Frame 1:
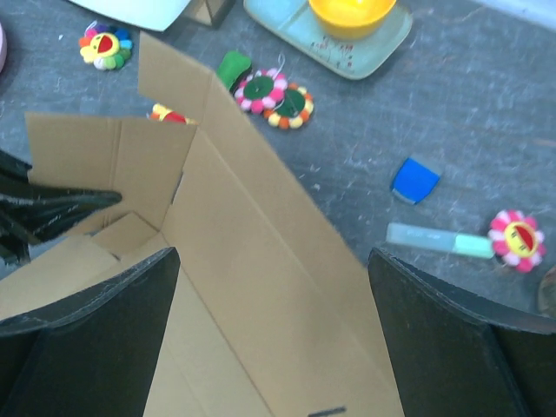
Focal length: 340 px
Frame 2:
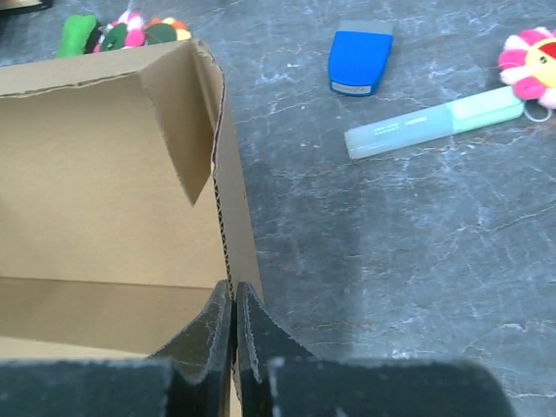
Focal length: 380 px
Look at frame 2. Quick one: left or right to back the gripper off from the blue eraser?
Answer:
Left
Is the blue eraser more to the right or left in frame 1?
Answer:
Right
